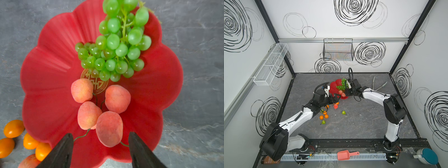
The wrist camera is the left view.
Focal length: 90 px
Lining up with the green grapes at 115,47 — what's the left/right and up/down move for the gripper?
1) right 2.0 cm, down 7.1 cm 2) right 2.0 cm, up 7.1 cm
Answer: 2
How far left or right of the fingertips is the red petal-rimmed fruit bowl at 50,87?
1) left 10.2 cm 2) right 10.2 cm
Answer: 1
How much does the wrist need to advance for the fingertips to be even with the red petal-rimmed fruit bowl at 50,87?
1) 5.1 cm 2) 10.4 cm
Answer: 2
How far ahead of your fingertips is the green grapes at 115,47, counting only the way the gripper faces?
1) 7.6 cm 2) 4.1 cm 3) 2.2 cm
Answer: 1
